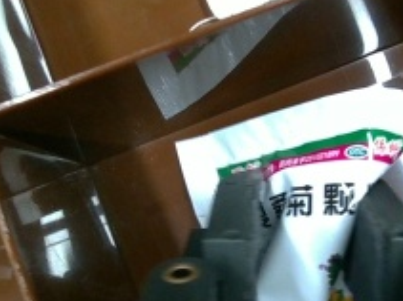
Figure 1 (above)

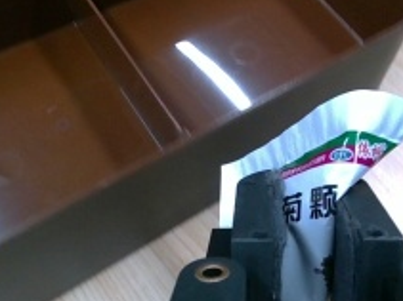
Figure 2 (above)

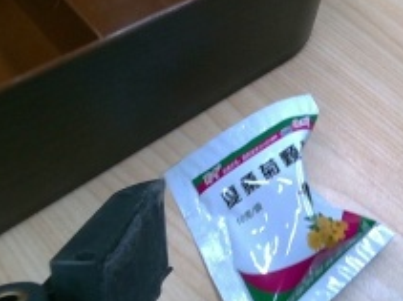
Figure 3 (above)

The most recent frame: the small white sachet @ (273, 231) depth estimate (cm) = 14.6
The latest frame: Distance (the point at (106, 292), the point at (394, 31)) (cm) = 21.7
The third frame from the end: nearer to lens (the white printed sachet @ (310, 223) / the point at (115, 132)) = white printed sachet @ (310, 223)
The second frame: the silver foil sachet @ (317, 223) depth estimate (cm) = 8.5
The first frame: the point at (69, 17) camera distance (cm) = 13.1
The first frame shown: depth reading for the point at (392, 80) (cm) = 11.5
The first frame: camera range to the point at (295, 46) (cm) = 9.1
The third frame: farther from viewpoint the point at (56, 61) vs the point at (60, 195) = point at (60, 195)
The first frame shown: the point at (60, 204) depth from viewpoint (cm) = 9.6
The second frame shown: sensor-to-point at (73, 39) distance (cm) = 22.9
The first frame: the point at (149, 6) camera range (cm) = 12.9
